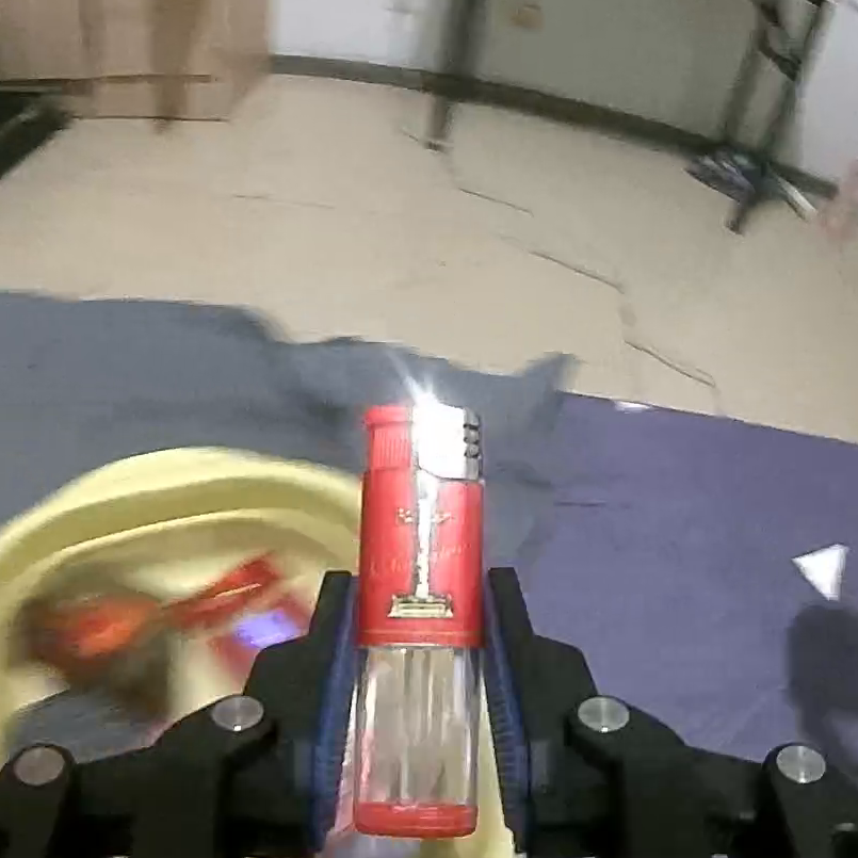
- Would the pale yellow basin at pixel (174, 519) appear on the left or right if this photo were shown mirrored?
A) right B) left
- A) right
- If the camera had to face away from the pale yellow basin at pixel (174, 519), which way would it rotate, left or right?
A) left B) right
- B) right
